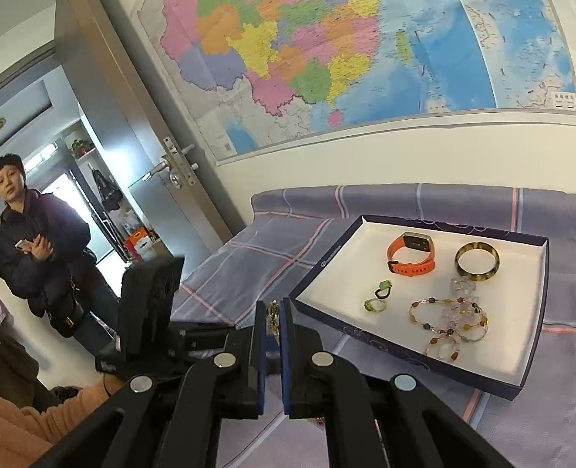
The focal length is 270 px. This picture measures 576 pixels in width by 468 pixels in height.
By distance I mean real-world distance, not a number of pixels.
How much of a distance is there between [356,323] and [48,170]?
4.750 meters

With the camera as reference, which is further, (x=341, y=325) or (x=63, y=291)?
(x=63, y=291)

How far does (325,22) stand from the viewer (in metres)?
0.312

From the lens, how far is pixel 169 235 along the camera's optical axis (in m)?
1.244

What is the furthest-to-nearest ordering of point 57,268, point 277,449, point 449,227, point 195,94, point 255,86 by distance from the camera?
point 57,268 > point 195,94 > point 255,86 > point 449,227 > point 277,449

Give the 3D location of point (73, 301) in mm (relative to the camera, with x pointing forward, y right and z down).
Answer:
(843, -914, 286)

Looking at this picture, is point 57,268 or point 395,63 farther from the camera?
point 57,268

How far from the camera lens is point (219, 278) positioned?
1.675ft

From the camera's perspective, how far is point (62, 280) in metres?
0.805

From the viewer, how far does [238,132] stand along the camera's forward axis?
2.121 feet

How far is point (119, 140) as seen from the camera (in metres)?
0.901

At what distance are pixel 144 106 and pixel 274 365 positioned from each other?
75.2 cm

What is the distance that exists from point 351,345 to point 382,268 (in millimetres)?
118

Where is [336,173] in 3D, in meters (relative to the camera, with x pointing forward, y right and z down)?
(0.523, 0.098, -0.121)

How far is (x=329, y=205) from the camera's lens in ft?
1.802

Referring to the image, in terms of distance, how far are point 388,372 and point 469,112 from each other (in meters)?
0.336

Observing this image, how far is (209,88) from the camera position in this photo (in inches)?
23.46

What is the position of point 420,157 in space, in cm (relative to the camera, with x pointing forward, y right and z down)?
(37.2, 21.0, -12.1)

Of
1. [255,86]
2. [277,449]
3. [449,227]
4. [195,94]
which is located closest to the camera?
[277,449]

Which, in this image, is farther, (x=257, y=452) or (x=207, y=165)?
(x=207, y=165)

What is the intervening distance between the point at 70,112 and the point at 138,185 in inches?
109.47

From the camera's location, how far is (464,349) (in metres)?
0.200

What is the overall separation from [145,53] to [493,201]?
1.026m
